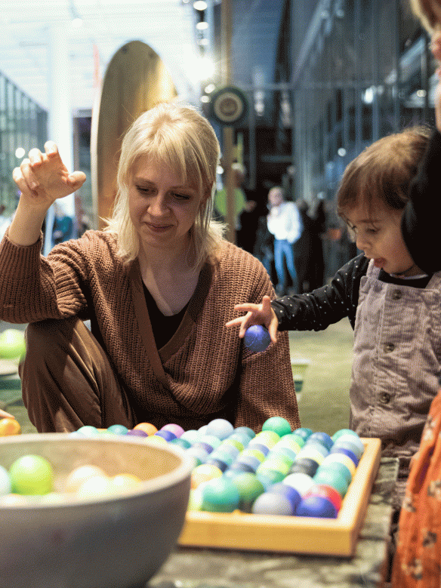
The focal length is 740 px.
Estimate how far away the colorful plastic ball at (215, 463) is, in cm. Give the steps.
Opposite edges: (207, 458), (227, 467)
Physical size ≈ 3.5 cm
Apparent size = √((227 − 207)² + (467 − 458)²) = 22 px
Distance = focal length × physical size ÷ apparent size = 740 × 3.5 ÷ 22 = 117.7 cm
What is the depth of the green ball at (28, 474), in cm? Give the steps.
Opposite edges: (9, 474), (52, 474)
Physical size ≈ 4.4 cm
Apparent size = 52 − 9 = 43 px
Distance = focal length × physical size ÷ apparent size = 740 × 4.4 ÷ 43 = 75.7 cm
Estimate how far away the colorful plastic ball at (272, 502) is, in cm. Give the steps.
Opposite edges: (252, 506), (293, 508)
Physical size ≈ 4.9 cm
Apparent size = √((293 − 252)² + (508 − 506)²) = 41 px
Distance = focal length × physical size ÷ apparent size = 740 × 4.9 ÷ 41 = 88.4 cm
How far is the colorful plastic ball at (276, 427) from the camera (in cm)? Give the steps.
Opposite edges: (263, 423), (291, 431)
Physical size ≈ 5.6 cm
Apparent size = √((291 − 263)² + (431 − 423)²) = 29 px
Distance = focal length × physical size ÷ apparent size = 740 × 5.6 ÷ 29 = 142.9 cm
